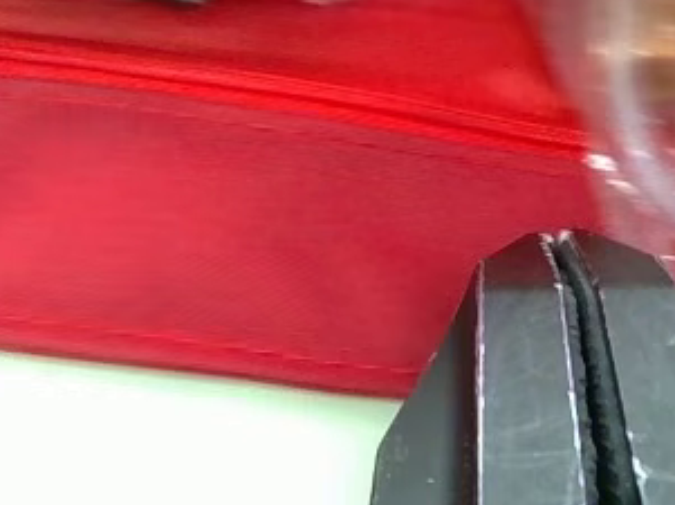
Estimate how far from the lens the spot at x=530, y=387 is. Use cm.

Roughly 6.5 cm.

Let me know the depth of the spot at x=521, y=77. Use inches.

Roughly 4.0 in.

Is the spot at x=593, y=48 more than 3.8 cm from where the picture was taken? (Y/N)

Y.

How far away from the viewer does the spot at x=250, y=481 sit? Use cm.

Roughly 10.0 cm.

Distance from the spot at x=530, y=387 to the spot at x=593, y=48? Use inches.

Roughly 1.8 in.

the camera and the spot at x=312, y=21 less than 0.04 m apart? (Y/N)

N.

